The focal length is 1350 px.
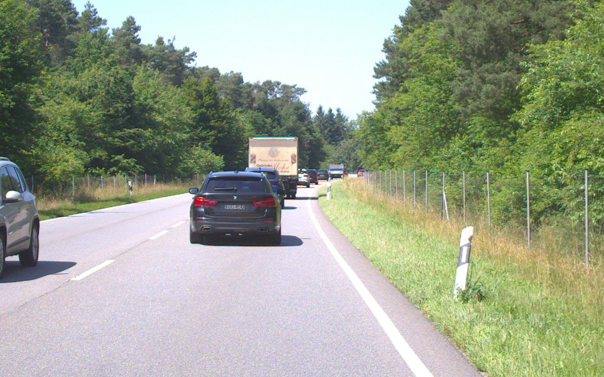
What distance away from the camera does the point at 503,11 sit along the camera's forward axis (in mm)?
56194

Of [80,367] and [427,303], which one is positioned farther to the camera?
[427,303]

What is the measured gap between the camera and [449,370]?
33.9ft

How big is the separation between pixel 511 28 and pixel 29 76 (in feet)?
68.3

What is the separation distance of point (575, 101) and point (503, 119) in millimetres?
28632

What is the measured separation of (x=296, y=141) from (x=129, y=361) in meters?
58.6

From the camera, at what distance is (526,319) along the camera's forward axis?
41.9 feet

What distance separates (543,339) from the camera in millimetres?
11314

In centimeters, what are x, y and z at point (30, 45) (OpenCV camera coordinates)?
(-1155, -603, 5720)

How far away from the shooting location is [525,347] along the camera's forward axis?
34.8ft

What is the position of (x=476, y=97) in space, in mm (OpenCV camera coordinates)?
(7337, -3795, 56808)

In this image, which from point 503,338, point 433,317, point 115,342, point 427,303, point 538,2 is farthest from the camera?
point 538,2

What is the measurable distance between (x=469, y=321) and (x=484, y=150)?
148 feet

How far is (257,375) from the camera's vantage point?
9.95 metres

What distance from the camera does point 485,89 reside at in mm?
56382

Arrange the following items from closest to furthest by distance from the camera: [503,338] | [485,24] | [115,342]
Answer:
[503,338], [115,342], [485,24]

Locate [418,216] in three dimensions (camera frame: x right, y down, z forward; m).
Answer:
(3.15, 0.75, 36.48)

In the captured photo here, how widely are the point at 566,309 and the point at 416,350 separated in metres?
3.58

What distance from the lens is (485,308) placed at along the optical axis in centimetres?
1328

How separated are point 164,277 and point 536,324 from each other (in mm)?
7490

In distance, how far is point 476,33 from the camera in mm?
56581

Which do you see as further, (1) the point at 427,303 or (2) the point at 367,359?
(1) the point at 427,303

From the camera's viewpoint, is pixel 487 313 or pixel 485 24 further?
pixel 485 24
